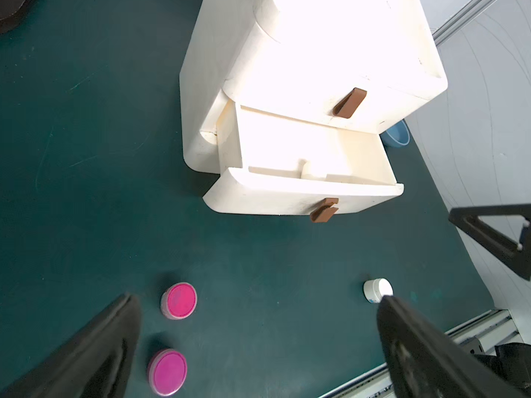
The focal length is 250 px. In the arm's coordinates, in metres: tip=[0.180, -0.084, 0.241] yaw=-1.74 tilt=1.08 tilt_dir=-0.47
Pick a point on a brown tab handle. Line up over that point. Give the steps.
Brown tab handle: at (344, 109)
Going straight down, the gripper lands at: (157, 320)
Offset right in the picture ≈ 0.134 m
Offset up in the picture ≈ 0.192 m
Picture right, in the arm's axes = (cos(yaw), sin(yaw)) = (cos(-1.74), sin(-1.74)) = (-0.168, -0.986)
Picture up, in the arm's axes = (-sin(yaw), cos(yaw)) = (0.986, -0.168)
Move = offset right × picture right + offset up × picture up = 0.134 × (-0.168, -0.986) + 0.192 × (0.986, -0.168) = (0.167, -0.164) m
Goal = tip + move = (0.180, -0.084) + (0.167, -0.164) = (0.347, -0.248) m
Length of the move = √(0.167² + (-0.164)²) = 0.234 m
Lined up before the move (within 0.02 m)? 0.234 ≥ 0.02, so no
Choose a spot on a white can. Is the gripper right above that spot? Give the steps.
White can: at (373, 293)
Going straight down, the gripper lands at: (157, 320)
Offset right in the picture ≈ 0.331 m
Offset up in the picture ≈ 0.036 m
Picture right, in the arm's axes = (cos(yaw), sin(yaw)) = (cos(-1.74), sin(-1.74)) = (-0.168, -0.986)
Picture up, in the arm's axes = (-sin(yaw), cos(yaw)) = (0.986, -0.168)
Move = offset right × picture right + offset up × picture up = 0.331 × (-0.168, -0.986) + 0.036 × (0.986, -0.168) = (-0.020, -0.332) m
Goal = tip + move = (0.180, -0.084) + (-0.020, -0.332) = (0.160, -0.416) m
Length of the move = √((-0.020)² + (-0.332)²) = 0.333 m
Lined up (within 0.02 m)? 0.333 ≥ 0.02, so no
